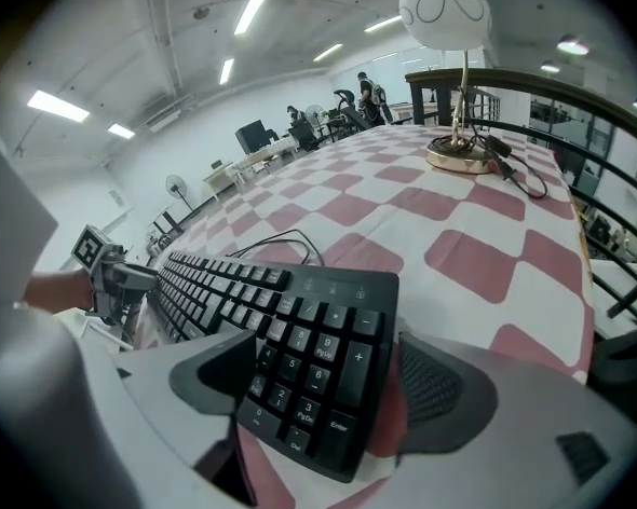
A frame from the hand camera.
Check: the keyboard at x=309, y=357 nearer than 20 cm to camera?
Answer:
Yes.
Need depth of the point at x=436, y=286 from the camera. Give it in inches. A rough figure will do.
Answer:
5 in.
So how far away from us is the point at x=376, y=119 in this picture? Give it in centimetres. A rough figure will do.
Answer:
266 cm.
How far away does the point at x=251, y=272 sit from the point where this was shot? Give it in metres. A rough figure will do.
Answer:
0.14 m.
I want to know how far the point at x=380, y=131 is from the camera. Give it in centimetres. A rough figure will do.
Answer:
61 cm.
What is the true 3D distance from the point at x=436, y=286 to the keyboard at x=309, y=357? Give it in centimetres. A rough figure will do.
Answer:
12 cm.
